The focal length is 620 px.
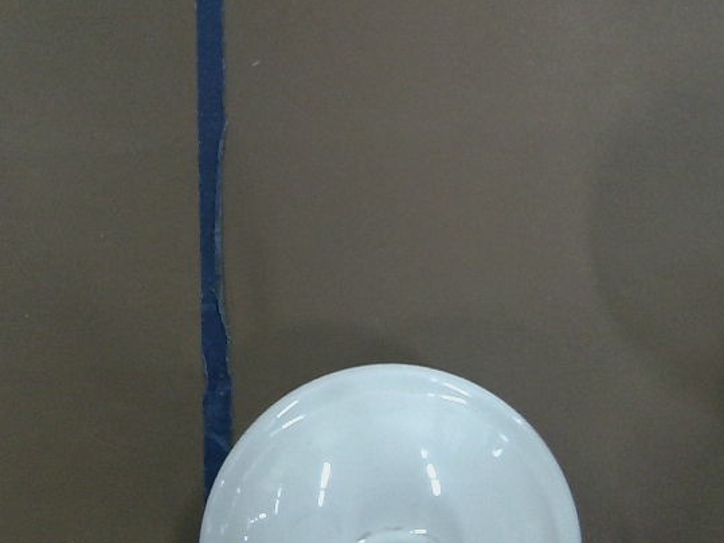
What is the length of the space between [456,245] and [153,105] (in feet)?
0.37

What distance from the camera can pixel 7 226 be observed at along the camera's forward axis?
0.680ft

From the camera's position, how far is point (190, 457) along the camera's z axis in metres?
0.20

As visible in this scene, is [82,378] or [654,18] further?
[654,18]

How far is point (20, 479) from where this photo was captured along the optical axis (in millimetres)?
198

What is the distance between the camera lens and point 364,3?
0.22 m

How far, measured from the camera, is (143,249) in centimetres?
20.6

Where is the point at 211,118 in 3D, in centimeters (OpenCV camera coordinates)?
(-5.1, -5.2, 21.4)

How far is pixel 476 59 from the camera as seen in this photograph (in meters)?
0.22

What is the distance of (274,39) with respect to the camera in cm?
21.9

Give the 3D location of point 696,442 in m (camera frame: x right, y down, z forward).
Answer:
(0.112, 0.057, 0.208)

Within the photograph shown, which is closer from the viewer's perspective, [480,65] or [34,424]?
[34,424]

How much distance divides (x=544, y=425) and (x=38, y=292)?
17.3 cm

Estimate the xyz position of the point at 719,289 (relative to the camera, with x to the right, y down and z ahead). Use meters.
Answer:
(0.122, 0.006, 0.215)

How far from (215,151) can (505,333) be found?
116 mm

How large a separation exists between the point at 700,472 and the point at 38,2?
0.28 meters

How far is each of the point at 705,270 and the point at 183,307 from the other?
0.582ft

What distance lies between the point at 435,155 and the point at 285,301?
0.236 feet

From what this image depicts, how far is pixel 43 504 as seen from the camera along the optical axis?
7.78 inches

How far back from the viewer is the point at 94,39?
216 millimetres

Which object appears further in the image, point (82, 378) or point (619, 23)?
point (619, 23)
